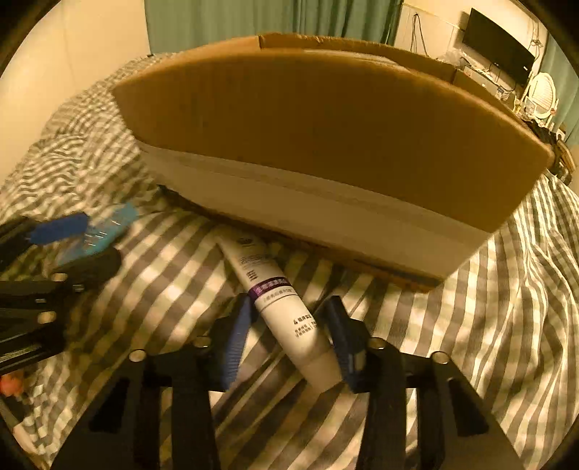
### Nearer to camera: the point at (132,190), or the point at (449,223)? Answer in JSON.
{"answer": "point at (449,223)"}

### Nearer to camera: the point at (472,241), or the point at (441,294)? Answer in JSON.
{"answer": "point at (472,241)"}

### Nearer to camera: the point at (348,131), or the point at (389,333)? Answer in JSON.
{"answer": "point at (348,131)"}

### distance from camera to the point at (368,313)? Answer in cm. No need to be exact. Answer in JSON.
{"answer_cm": 12}

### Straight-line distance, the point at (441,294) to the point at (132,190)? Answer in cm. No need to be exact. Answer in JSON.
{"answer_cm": 27}

